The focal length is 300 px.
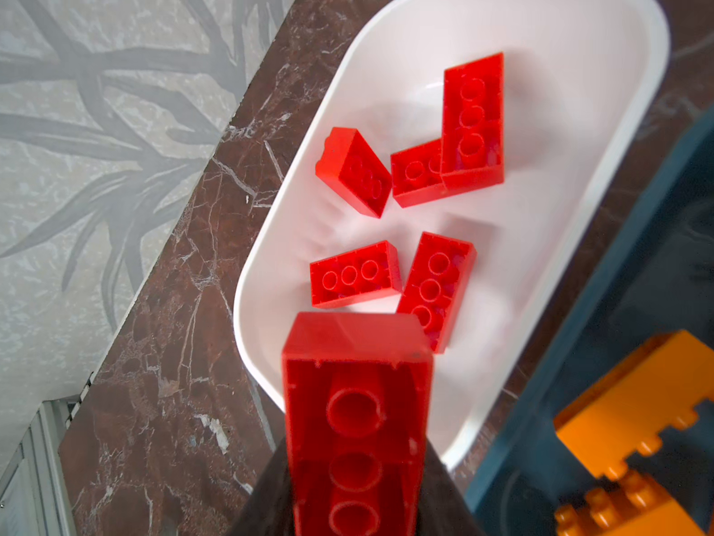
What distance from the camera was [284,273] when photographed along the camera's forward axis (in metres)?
0.225

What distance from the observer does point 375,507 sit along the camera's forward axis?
0.206ft

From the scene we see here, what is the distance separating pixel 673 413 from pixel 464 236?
0.399 ft

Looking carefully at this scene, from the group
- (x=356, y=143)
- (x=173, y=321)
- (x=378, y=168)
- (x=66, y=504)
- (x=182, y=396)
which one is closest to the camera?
(x=356, y=143)

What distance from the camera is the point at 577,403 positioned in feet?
0.483

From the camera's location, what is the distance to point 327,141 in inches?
7.68

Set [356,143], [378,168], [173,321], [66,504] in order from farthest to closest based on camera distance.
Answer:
[66,504]
[173,321]
[378,168]
[356,143]

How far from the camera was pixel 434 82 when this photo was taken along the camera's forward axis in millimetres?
235

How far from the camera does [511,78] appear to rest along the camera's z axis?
20.2cm

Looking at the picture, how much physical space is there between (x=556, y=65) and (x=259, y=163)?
0.266 metres

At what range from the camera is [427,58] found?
0.220 meters

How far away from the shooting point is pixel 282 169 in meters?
0.309

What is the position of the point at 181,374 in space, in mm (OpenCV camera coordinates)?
(-184, 104, 315)

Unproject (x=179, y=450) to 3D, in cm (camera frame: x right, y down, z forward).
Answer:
(-17.4, 16.6, 29.3)

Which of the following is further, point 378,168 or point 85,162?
point 85,162

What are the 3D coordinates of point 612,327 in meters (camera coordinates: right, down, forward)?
(0.127, 0.028, 0.157)

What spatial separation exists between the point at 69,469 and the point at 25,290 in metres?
0.221

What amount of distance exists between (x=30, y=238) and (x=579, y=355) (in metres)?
0.546

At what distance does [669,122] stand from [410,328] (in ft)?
0.669

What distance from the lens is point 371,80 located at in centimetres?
21.7

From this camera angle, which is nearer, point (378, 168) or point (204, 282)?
point (378, 168)

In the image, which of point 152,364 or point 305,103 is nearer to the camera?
point 305,103

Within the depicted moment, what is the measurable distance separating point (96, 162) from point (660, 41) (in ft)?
1.641
